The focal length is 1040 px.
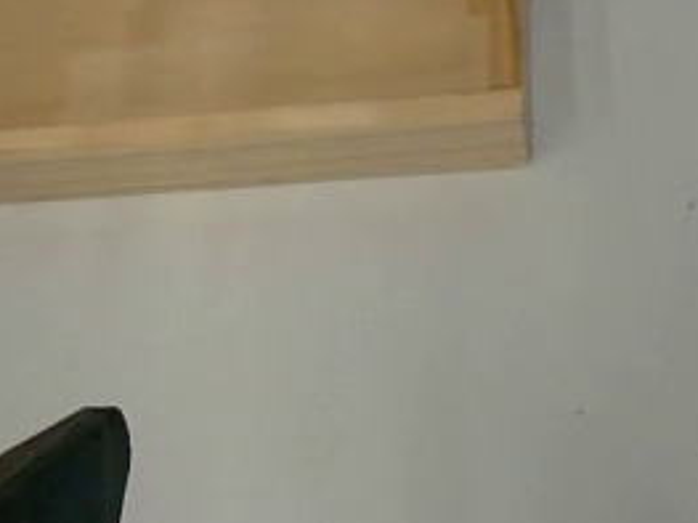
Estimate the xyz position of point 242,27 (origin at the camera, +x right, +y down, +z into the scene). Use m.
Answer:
(-0.061, -0.137, 0.621)

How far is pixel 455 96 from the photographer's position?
1.682 feet

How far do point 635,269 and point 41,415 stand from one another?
313 mm

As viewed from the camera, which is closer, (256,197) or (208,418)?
(208,418)

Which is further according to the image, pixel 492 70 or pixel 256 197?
pixel 256 197

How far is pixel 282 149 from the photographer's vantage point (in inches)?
21.37

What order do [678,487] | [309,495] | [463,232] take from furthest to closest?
[463,232] > [309,495] > [678,487]

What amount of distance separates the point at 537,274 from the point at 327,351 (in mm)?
112

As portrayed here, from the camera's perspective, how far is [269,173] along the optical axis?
0.566m

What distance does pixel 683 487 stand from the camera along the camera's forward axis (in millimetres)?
458

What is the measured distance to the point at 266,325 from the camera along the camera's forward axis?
54.0 cm

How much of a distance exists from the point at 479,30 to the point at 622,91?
8.8 cm

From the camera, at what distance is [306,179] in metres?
0.566

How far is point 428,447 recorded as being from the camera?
49.3 centimetres

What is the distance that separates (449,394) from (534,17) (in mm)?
225

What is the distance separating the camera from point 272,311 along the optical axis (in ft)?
1.781

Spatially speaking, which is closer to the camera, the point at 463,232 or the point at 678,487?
the point at 678,487

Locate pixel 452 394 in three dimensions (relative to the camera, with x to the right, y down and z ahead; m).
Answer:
(0.051, 0.065, 0.502)

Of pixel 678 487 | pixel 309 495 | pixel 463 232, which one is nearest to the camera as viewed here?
pixel 678 487

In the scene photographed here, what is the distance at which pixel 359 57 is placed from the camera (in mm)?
592

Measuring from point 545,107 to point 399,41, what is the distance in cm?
9.3

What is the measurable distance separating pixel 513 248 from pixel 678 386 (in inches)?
4.26

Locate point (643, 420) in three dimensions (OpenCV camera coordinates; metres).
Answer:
(0.138, 0.074, 0.475)
